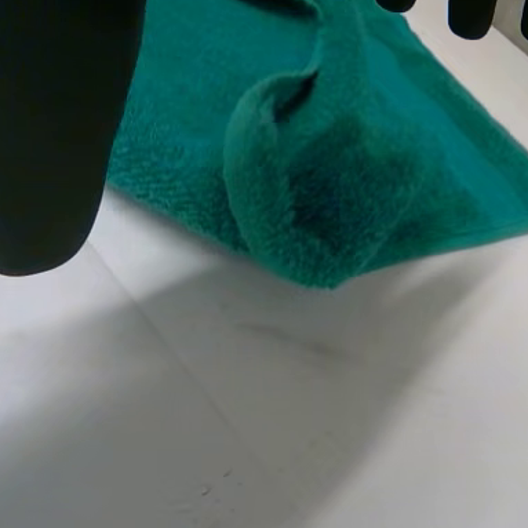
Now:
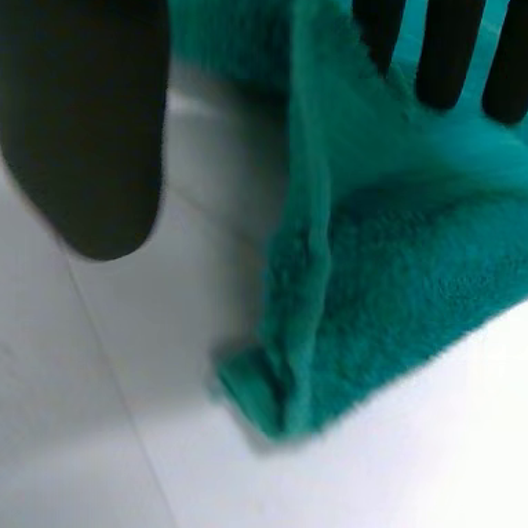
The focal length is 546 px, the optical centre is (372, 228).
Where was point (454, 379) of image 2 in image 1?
[508, 410]
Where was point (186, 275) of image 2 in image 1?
[297, 395]
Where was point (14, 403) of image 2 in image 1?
[225, 521]
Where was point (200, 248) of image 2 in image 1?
[300, 372]
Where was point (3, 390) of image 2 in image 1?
[216, 515]
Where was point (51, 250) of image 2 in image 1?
[209, 408]
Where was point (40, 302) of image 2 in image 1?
[215, 448]
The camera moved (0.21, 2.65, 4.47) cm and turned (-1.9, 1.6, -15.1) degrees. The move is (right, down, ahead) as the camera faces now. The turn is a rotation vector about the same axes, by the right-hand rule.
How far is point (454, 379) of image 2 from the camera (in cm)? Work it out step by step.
Same point in image 1: (508, 410)
Lens distortion: small
With the camera's turn undone = (508, 410) rotated by (1.9, -1.6, 15.1) degrees = (442, 416)
Disparity in y = 416 − 379 = 37 px
Pixels from centre = 416 − 228 = 188 px
Depth = (focal length × move down − pixels from centre × move ahead) ÷ disparity = (546 × 2.65 − 188 × 4.47) ÷ 37 = (1446.9 − 840.36) ÷ 37 = 606.54 ÷ 37 = 16.4 cm
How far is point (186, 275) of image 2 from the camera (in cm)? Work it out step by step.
Same point in image 1: (297, 395)
Lens distortion: small
With the camera's turn undone = (297, 395) rotated by (1.9, -1.6, 15.1) degrees = (244, 349)
Disparity in y = 349 − 275 = 74 px
Pixels from centre = 349 − 228 = 121 px
Depth = (focal length × move down − pixels from centre × move ahead) ÷ disparity = (546 × 2.65 − 121 × 4.47) ÷ 74 = (1446.9 − 540.87) ÷ 74 = 906.03 ÷ 74 = 12.2 cm
